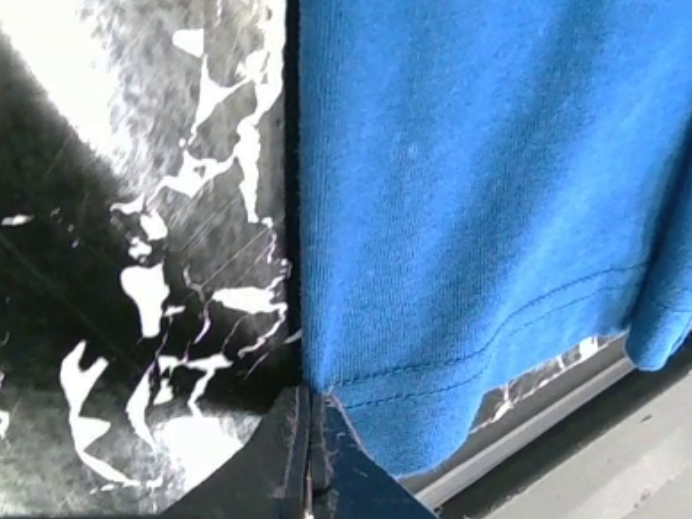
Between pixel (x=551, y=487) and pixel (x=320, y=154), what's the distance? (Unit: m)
0.170 meters
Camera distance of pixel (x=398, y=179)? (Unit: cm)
13.4 centimeters
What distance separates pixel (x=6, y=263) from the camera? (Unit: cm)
10.2 centimeters
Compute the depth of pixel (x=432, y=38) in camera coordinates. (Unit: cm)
12.4 centimeters
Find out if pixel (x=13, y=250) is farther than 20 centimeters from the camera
no
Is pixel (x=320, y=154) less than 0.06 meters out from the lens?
no
